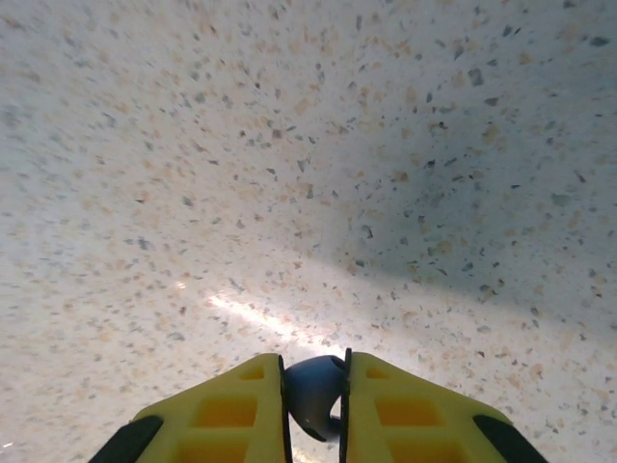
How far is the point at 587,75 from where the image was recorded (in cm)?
9.4

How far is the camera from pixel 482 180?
0.106 meters

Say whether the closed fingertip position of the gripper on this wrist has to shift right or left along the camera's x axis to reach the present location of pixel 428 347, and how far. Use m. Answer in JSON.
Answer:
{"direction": "right", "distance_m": 0.037}

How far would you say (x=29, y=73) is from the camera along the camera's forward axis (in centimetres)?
13.9

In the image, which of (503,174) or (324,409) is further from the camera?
(503,174)

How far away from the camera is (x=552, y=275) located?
106 millimetres

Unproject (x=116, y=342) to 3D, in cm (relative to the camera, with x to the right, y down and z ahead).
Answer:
(-8.1, 4.5, 15.7)

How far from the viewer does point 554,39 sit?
0.094m

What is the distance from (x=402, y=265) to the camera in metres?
0.117

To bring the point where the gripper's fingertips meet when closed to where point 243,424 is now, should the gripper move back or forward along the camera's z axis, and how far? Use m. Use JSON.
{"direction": "back", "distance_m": 0.022}

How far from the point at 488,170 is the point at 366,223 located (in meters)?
0.037

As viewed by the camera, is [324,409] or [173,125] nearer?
[324,409]

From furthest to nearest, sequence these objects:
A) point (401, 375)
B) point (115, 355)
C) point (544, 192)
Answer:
point (115, 355)
point (544, 192)
point (401, 375)

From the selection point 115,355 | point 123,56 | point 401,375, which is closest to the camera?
point 401,375

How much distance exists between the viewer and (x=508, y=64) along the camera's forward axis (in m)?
0.098

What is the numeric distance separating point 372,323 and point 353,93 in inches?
2.84

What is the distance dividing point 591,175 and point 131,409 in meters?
0.189

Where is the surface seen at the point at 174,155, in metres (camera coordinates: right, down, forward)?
(-0.047, -0.028, 0.130)

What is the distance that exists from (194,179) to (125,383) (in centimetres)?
9.6

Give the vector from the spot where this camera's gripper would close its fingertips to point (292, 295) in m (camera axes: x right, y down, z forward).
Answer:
(-0.007, -0.014, 0.037)

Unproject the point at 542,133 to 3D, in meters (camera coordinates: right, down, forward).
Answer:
(0.062, -0.027, 0.099)

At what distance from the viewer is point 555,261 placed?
0.105 metres

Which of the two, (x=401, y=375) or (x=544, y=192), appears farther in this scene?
(x=544, y=192)

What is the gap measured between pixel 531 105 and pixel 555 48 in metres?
0.014

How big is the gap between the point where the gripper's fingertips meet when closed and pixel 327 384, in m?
0.012

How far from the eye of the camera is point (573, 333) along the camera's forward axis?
10.8 cm

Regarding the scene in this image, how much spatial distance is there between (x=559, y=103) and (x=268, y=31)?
0.273 feet
